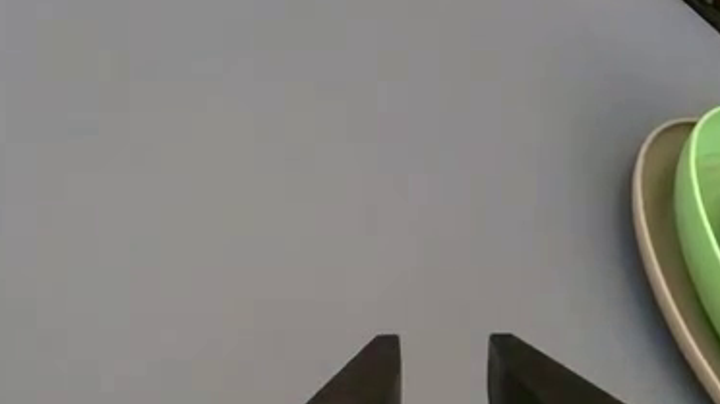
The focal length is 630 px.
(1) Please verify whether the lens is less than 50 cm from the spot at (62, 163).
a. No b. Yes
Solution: b.
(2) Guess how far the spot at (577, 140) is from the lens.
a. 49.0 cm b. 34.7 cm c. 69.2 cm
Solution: b.
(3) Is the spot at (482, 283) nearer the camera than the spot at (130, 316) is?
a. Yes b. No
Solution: b.
